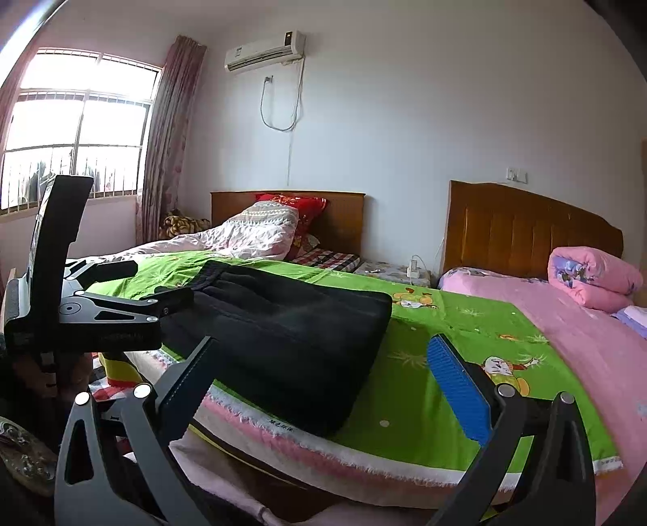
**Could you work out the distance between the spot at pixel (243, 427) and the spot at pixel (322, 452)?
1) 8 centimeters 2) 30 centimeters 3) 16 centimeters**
1

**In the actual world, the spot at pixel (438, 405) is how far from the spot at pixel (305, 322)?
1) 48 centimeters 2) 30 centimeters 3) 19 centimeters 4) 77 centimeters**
3

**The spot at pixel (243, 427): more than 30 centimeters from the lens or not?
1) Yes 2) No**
2

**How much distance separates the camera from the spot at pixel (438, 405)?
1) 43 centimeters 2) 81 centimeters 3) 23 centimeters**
3

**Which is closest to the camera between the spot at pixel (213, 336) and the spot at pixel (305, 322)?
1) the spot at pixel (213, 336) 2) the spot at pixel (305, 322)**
1

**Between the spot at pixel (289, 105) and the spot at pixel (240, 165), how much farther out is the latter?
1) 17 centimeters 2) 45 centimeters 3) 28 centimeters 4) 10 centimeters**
3

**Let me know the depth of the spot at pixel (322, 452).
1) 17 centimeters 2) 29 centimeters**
1

